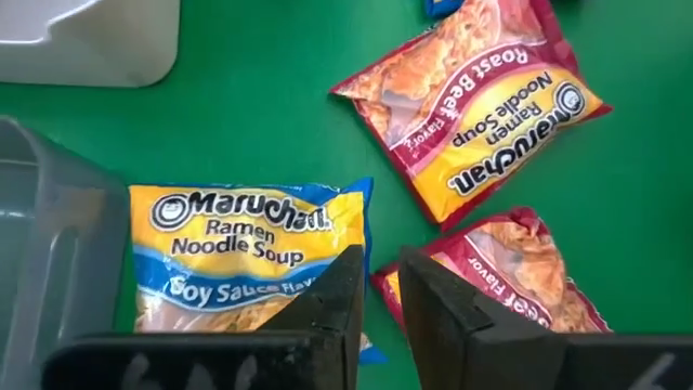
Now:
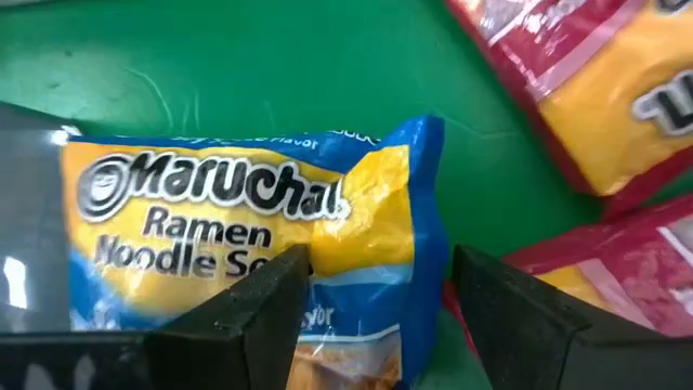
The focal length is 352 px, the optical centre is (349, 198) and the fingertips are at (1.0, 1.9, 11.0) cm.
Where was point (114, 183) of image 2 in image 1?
[180, 208]
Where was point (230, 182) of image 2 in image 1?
[256, 205]
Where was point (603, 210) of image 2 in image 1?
[441, 229]
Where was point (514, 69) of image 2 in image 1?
[400, 162]
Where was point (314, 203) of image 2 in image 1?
[301, 222]
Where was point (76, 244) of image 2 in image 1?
[154, 245]
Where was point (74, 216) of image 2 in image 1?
[151, 228]
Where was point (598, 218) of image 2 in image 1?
[439, 232]
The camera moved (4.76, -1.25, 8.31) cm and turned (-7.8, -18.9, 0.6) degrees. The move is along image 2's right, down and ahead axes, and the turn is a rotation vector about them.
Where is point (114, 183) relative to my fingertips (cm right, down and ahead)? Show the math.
Match in image 1: (180, 208)
Lens distortion: small
With the camera's turn undone = (180, 208) rotated by (7.8, 18.9, -0.6) degrees = (307, 162)
Parallax in x = 307 − 114 = 193 px
Pixels from centre = 307 − 349 = -42 px
Depth = (focal length × move right − pixels from centre × move ahead) / parallax = (352 × 4.76 − (-42) × 8.31) / 193 = (1675.52 − (-349.02)) / 193 = 2024.54 / 193 = 10.5 cm
Right of the camera = (x − centre x) × depth / focal length = (114 − 349) × 10.5 / 352 = -7.0 cm
Down from the camera = (y − centre y) × depth / focal length = (183 − 198) × 10.5 / 352 = -0.4 cm
Offset = (right, down, depth) − fingertips = (-7.0, -0.4, 10.5) − (1.0, 1.9, 11.0) = (-8.0, -2.3, -0.5) cm
Would closing now pinch that exact spot? no
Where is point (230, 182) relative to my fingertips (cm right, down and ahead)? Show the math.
Match in image 1: (256, 205)
Lens distortion: small
With the camera's turn undone = (256, 205) rotated by (7.8, 18.9, -0.6) degrees = (374, 157)
Parallax in x = 374 − 230 = 144 px
Pixels from centre = 374 − 349 = 25 px
Depth = (focal length × move right − pixels from centre × move ahead) / parallax = (352 × 4.76 − 25 × 8.31) / 144 = (1675.52 − 207.75) / 144 = 1467.77 / 144 = 10.2 cm
Right of the camera = (x − centre x) × depth / focal length = (230 − 349) × 10.2 / 352 = -3.4 cm
Down from the camera = (y − centre y) × depth / focal length = (182 − 198) × 10.2 / 352 = -0.5 cm
Offset = (right, down, depth) − fingertips = (-3.4, -0.5, 10.2) − (1.0, 1.9, 11.0) = (-4.4, -2.4, -0.8) cm
Would closing now pinch that exact spot? no
